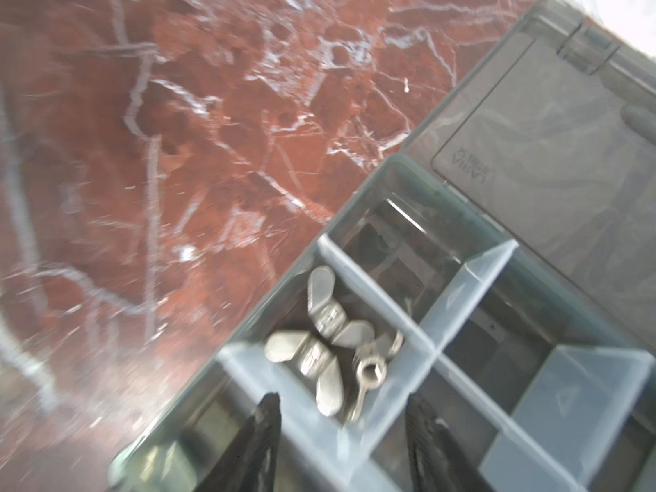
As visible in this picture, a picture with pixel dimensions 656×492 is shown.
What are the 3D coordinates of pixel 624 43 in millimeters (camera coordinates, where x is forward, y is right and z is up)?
(207, 231, 148)

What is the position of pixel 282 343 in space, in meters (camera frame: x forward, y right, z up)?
(0.160, -0.026, -0.052)

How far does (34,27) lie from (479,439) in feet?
1.463

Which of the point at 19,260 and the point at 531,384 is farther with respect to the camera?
the point at 19,260

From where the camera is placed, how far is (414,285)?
0.183m

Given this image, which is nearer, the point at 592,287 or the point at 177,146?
the point at 592,287

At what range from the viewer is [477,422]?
0.534ft

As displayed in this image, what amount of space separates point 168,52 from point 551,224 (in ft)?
1.050

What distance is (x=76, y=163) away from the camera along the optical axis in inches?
8.48

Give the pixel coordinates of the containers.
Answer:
(373, 293)

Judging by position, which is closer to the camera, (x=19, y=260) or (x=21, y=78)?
(x=19, y=260)

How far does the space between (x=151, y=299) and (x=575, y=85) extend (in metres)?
0.348

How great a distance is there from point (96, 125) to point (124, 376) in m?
0.176

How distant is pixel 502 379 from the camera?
0.548 feet

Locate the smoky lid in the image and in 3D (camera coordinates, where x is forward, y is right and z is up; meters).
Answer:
(595, 192), at (0.191, 0.193, 0.036)

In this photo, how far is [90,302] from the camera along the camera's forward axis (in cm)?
19.2

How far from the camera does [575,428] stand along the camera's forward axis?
0.400 ft

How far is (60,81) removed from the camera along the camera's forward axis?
0.232 meters

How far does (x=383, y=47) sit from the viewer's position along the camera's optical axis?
8.98 inches
